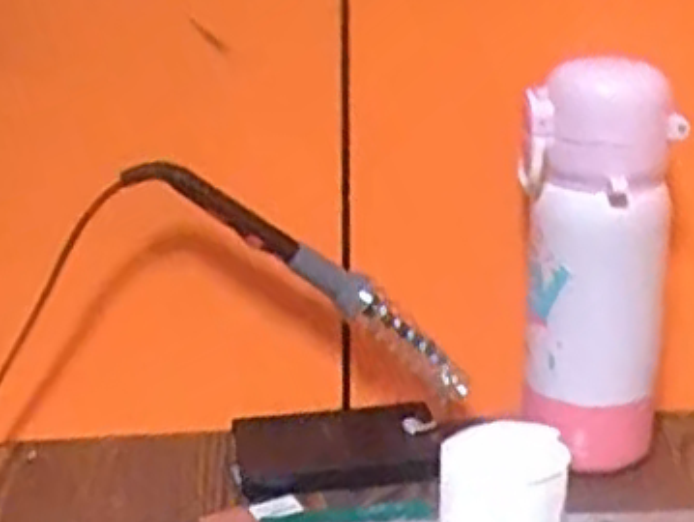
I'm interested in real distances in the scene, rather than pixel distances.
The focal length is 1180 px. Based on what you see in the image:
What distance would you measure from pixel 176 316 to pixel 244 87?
0.135 meters

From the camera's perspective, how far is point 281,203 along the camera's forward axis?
788 mm

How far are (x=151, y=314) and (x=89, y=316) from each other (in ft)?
0.189

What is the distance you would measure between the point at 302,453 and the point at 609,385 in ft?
0.535

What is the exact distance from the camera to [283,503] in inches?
23.14

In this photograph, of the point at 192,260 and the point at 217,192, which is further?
the point at 217,192

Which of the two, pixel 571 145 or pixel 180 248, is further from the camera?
pixel 180 248

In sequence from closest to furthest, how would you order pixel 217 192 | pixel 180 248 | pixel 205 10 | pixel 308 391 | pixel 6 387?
pixel 205 10, pixel 6 387, pixel 180 248, pixel 217 192, pixel 308 391

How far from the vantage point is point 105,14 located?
400 millimetres

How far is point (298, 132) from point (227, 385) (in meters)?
0.163

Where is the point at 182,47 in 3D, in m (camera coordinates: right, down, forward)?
(-0.071, -0.092, 0.505)

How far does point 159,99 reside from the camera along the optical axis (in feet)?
1.789

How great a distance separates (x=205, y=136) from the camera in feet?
2.074

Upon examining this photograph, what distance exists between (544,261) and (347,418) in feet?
0.500

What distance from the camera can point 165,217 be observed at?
0.596 metres

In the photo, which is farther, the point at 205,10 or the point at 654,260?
the point at 654,260

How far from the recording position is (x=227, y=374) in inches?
28.68

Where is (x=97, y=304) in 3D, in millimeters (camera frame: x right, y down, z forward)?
(-124, 22, 589)

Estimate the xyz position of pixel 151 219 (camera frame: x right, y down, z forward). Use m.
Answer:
(-0.097, -0.021, 0.584)

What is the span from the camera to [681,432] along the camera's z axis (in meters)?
0.632

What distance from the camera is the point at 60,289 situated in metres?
0.527

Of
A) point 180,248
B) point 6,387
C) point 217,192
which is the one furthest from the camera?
point 217,192

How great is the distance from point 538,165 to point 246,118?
0.182 m
